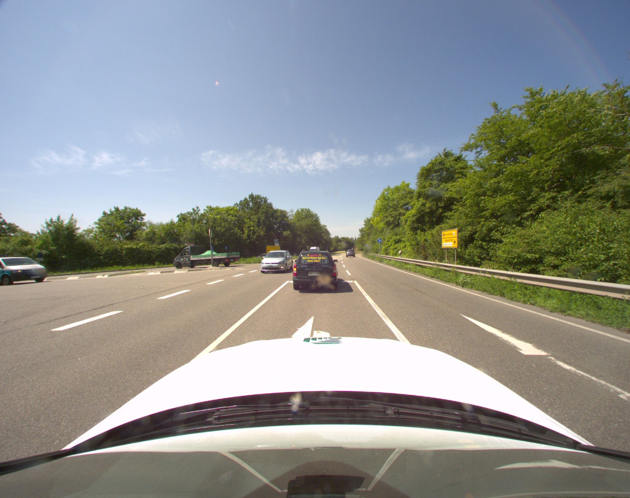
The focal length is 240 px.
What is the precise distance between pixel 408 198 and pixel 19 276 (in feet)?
131

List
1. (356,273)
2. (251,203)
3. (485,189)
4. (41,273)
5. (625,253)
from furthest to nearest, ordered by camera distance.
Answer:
1. (251,203)
2. (41,273)
3. (356,273)
4. (485,189)
5. (625,253)

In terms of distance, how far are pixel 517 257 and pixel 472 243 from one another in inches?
205

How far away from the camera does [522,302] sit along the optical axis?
631 cm

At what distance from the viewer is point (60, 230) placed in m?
31.0

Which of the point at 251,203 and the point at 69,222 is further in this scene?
the point at 251,203

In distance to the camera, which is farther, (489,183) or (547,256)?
(489,183)

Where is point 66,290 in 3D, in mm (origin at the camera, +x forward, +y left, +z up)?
(10431, 11178, -1869)

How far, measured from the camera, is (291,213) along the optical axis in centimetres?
7215

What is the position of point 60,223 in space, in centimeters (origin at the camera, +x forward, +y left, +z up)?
(3073, 3371, 313)

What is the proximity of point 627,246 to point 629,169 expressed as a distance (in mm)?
4017

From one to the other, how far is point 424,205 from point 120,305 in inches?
895

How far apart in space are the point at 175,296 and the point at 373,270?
39.6 feet

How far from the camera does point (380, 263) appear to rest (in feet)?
80.1

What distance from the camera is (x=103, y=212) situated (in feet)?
129

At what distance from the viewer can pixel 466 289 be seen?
27.6 ft

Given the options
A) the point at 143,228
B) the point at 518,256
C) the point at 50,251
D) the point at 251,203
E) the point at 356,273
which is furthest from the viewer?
the point at 251,203

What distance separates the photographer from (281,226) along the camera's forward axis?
216 feet

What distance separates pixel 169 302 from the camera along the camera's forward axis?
678cm

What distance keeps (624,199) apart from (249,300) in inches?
480

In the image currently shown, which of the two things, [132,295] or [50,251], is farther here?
[50,251]

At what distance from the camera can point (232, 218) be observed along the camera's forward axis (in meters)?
46.6

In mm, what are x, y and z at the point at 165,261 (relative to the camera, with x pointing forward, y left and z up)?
(35950, 23534, -2126)
